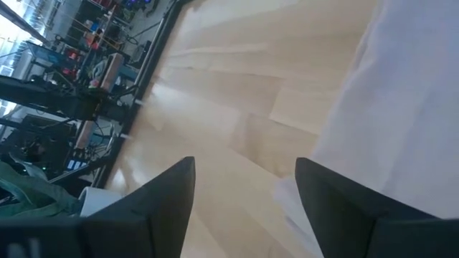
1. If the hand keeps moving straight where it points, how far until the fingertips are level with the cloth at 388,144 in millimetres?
34mm
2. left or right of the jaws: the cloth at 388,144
right
